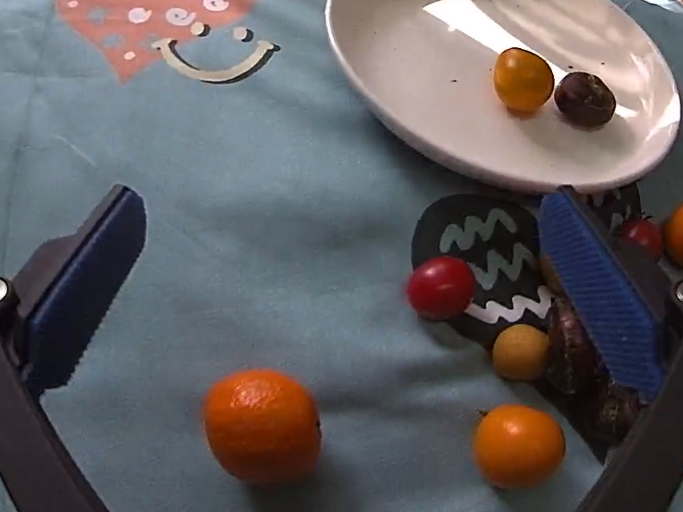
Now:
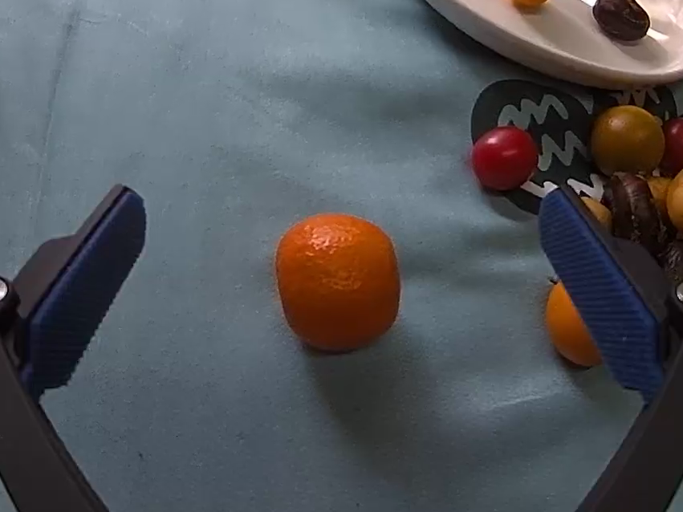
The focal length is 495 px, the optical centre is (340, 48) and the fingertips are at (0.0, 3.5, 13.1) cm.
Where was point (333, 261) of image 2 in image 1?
[255, 415]
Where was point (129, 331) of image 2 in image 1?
[89, 452]
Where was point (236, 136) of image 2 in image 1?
[176, 273]
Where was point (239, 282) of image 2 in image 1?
[181, 413]
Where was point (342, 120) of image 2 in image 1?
[280, 252]
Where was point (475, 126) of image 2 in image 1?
[416, 251]
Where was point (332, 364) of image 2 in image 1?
[267, 486]
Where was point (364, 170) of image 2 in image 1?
[302, 304]
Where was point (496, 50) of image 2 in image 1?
[442, 164]
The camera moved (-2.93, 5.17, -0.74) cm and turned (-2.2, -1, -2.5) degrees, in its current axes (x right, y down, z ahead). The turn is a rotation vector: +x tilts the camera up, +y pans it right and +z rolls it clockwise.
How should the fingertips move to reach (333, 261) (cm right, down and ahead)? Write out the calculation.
In image 1: (255, 415)
Lens distortion: too large to triangulate
Depth ≈ 13.4 cm
Right of the camera ≈ -0.2 cm
Down from the camera ≈ 6.2 cm
Offset = (right, down, depth) - fingertips = (-0.2, 6.2, 13.4) - (0.0, 3.5, 13.1) = (-0.2, 2.7, 0.3) cm
Would the fingertips close on that exact spot? no
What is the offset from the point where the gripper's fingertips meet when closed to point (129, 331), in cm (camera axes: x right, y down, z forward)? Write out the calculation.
In image 1: (89, 452)
Lens distortion: too large to triangulate
Depth ≈ 13.8 cm
Right of the camera ≈ -7.2 cm
Down from the camera ≈ 9.7 cm
Offset = (right, down, depth) - fingertips = (-7.2, 9.7, 13.8) - (0.0, 3.5, 13.1) = (-7.2, 6.2, 0.7) cm
Would the fingertips close on that exact spot? no
